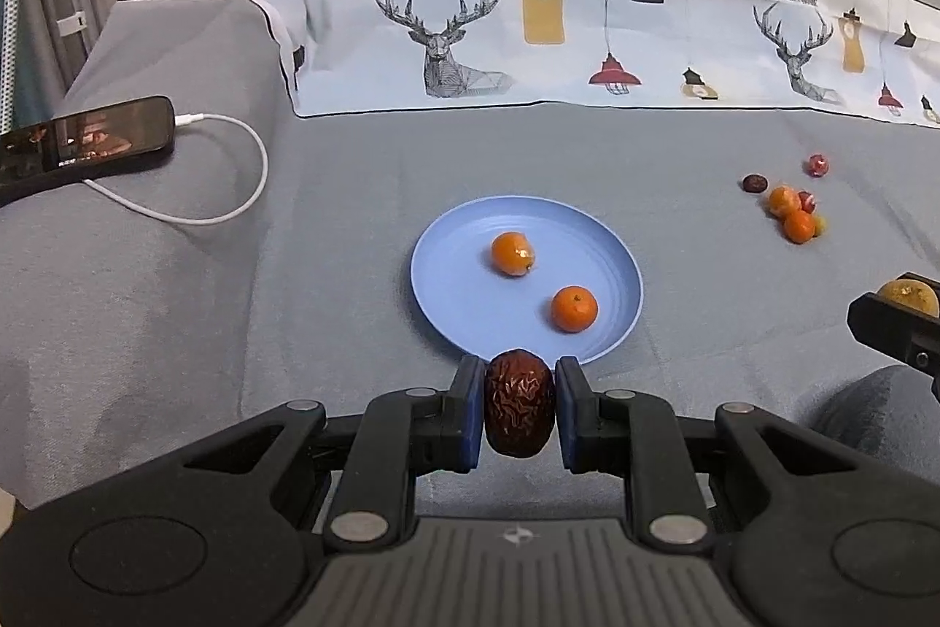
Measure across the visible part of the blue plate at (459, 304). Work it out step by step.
True span ≈ 19.7 cm
Edges: (409, 269), (642, 290)
Span in the image = √((642 − 409)² + (290 − 269)²) = 234 px
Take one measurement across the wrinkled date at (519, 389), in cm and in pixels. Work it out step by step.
True span ≈ 2.8 cm
Edges: (519, 349), (519, 458)
Span in the image = 458 − 349 = 109 px
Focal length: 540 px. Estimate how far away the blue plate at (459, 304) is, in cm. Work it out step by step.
Distance from the camera = focal length × true span / span in the image = 540 × 19.7 / 234 = 45.5 cm
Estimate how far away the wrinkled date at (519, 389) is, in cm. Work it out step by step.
Distance from the camera = focal length × true span / span in the image = 540 × 2.8 / 109 = 13.9 cm
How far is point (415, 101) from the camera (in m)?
0.663
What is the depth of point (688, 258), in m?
0.518
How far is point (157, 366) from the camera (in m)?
0.243
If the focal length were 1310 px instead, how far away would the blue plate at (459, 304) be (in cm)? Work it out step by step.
Distance from the camera = focal length × true span / span in the image = 1310 × 19.7 / 234 = 110.3 cm
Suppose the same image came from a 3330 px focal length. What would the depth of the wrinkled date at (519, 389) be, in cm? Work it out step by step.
Distance from the camera = focal length × true span / span in the image = 3330 × 2.8 / 109 = 85.5 cm
